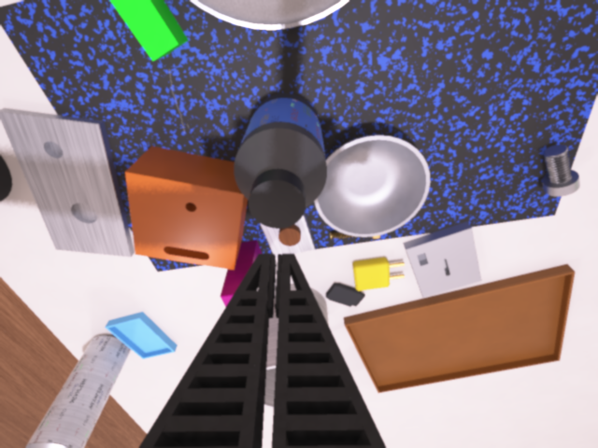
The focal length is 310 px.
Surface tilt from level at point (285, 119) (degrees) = 90
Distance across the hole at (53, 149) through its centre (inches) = 0.6
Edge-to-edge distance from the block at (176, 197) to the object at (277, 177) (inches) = 0.6
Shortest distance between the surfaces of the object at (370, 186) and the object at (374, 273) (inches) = 2.3
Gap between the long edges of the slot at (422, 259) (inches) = 0.3
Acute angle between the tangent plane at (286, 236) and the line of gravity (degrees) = 90
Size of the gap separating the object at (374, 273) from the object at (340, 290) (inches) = 0.2
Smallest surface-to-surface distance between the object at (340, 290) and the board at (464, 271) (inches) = 2.4
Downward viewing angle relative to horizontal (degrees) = 54
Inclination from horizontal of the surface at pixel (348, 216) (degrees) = 53
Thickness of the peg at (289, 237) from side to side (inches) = 0.9
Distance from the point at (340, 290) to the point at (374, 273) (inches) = 1.8
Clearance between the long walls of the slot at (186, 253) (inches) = 0.4
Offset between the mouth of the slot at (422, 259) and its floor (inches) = 0.3
